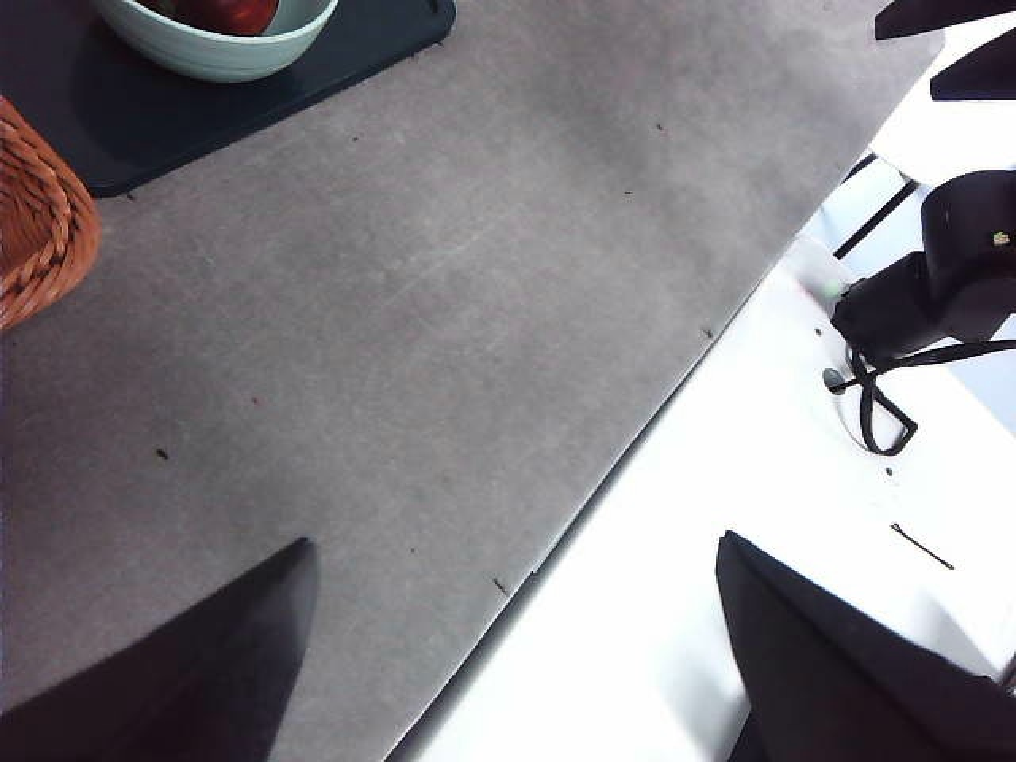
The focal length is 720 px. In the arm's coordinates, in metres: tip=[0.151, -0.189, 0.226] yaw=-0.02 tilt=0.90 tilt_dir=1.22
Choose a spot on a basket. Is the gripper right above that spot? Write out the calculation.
Basket: pixel (48, 210)
Spot straight below the gripper: (327, 672)
Error right in the image ≈ -0.125 m
Error up in the image ≈ 0.140 m
Image right, in the arm's axes = (cos(yaw), sin(yaw)) = (cos(-0.02), sin(-0.02)) = (1.000, -0.020)
Image up, in the arm's axes = (-sin(yaw), cos(yaw)) = (0.020, 1.000)
Move = error right · image right + error up · image up = -0.125 · (1.000, -0.020) + 0.140 · (0.020, 1.000) = (-0.122, 0.143) m
New position = tip + move = (0.151, -0.189) + (-0.122, 0.143) = (0.029, -0.046) m
Length of the move = √((-0.122)² + 0.143²) = 0.188 m
Lined up (within 0.02 m)? 0.188 ≥ 0.02, so no
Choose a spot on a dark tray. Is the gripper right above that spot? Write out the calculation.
Dark tray: pixel (124, 119)
Spot straight below the gripper: (327, 672)
Error right in the image ≈ -0.125 m
Error up in the image ≈ 0.233 m
Image right, in the arm's axes = (cos(yaw), sin(yaw)) = (cos(-0.02), sin(-0.02)) = (1.000, -0.020)
Image up, in the arm's axes = (-sin(yaw), cos(yaw)) = (0.020, 1.000)
Move = error right · image right + error up · image up = -0.125 · (1.000, -0.020) + 0.233 · (0.020, 1.000) = (-0.120, 0.236) m
New position = tip + move = (0.151, -0.189) + (-0.120, 0.236) = (0.031, 0.047) m
Length of the move = √((-0.120)² + 0.236²) = 0.265 m
Lined up (within 0.02 m)? 0.265 ≥ 0.02, so no
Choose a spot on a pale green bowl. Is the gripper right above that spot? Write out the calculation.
Pale green bowl: pixel (199, 54)
Spot straight below the gripper: (327, 672)
Error right in the image ≈ -0.096 m
Error up in the image ≈ 0.246 m
Image right, in the arm's axes = (cos(yaw), sin(yaw)) = (cos(-0.02), sin(-0.02)) = (1.000, -0.020)
Image up, in the arm's axes = (-sin(yaw), cos(yaw)) = (0.020, 1.000)
Move = error right · image right + error up · image up = -0.096 · (1.000, -0.020) + 0.246 · (0.020, 1.000) = (-0.091, 0.248) m
New position = tip + move = (0.151, -0.189) + (-0.091, 0.248) = (0.060, 0.059) m
Length of the move = √((-0.091)² + 0.248²) = 0.264 m
Lined up (within 0.02 m)? 0.264 ≥ 0.02, so no
